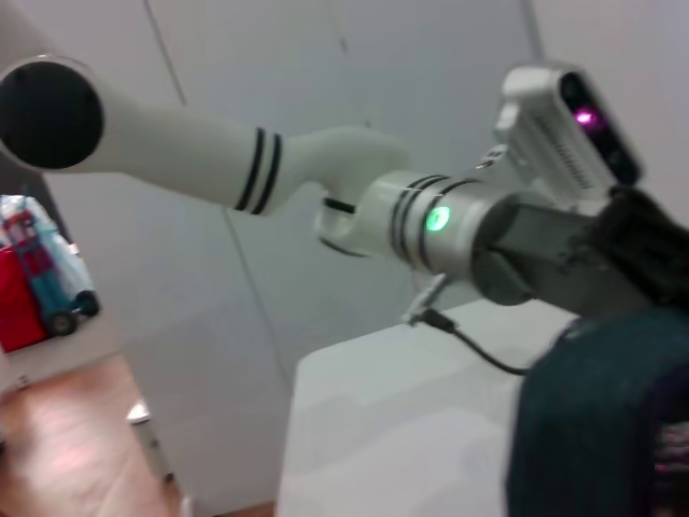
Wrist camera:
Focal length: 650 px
camera-to-pixel column 144, row 120 distance (meters) = 0.392
distance camera to pixel column 292, row 299 (meters) = 1.464
point-to-point distance pixel column 42, row 79–pixel column 292, row 299 (meters) = 1.113
pixel column 432, row 293 to pixel column 145, row 162 dist (meters) = 0.194
